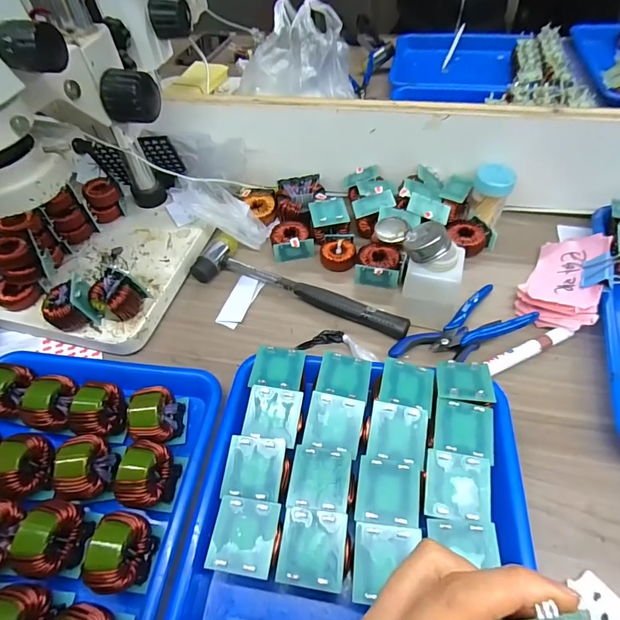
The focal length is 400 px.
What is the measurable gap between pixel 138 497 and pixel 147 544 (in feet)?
0.126

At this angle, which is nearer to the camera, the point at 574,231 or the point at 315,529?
the point at 315,529

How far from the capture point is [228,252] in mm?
507

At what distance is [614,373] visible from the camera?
14.12 inches

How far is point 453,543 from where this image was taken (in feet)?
0.886

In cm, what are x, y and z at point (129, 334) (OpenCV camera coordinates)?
(-19.2, 2.6, 42.0)

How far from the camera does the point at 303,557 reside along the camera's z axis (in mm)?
271

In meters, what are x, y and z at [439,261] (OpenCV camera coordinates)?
(0.120, -0.045, 0.369)

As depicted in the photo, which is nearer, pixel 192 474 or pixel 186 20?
pixel 192 474

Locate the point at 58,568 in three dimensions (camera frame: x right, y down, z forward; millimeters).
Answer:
(-189, 194, 297)

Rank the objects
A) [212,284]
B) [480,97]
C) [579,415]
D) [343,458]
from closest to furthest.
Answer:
[343,458] < [579,415] < [212,284] < [480,97]

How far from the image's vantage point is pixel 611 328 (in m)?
0.391

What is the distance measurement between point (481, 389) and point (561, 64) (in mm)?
733

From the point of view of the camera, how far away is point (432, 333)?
41.5 centimetres

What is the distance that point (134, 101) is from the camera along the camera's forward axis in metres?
0.401

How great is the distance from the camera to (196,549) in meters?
0.295

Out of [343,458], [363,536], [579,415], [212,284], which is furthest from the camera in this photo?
[212,284]

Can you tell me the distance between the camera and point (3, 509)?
0.303m

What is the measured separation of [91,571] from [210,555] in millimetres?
83

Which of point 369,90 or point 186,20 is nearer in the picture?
point 186,20

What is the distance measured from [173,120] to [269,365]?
0.387 meters

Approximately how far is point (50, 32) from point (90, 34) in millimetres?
148

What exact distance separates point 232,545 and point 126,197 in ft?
1.533
